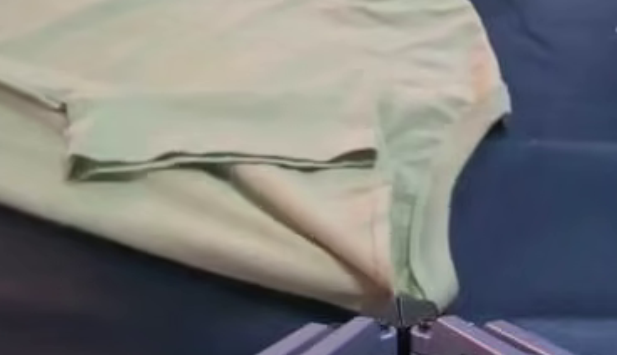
(1) So how far away from us is the spot at (366, 136) in this picture? Use a full sentence.
Solution: The spot at (366, 136) is at a depth of 296 mm.
(2) What's the straight distance from the spot at (136, 322) over to the spot at (366, 136)? Reply in plain English.
Solution: Straight-line distance, the spot at (136, 322) to the spot at (366, 136): 144 mm.
(3) ok so the spot at (96, 330) and the spot at (351, 64), which one is further away from the camera in this shot
Use a full sentence.
Solution: Between the spot at (96, 330) and the spot at (351, 64), the object deeper in the scene is the spot at (351, 64).
